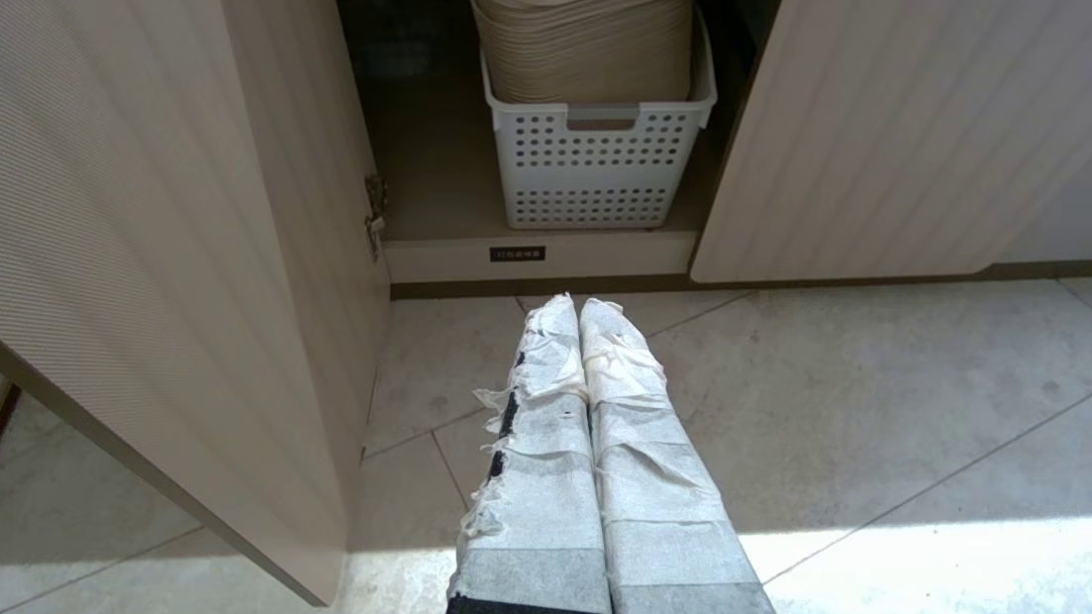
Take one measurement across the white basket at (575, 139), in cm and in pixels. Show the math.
True span ~ 24.7 cm
Edge pixels: (497, 153), (708, 117)
Span in pixels = sqrt((708 - 497)**2 + (153 - 117)**2) = 214 px
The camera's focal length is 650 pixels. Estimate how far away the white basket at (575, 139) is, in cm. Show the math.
Distance = focal length * true span / span in pixels = 650 * 24.7 / 214 = 75.0 cm
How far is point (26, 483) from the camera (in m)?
0.764
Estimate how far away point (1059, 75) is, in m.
0.616
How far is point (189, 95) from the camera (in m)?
0.341
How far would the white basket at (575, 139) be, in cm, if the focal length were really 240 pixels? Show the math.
Distance = focal length * true span / span in pixels = 240 * 24.7 / 214 = 27.7 cm
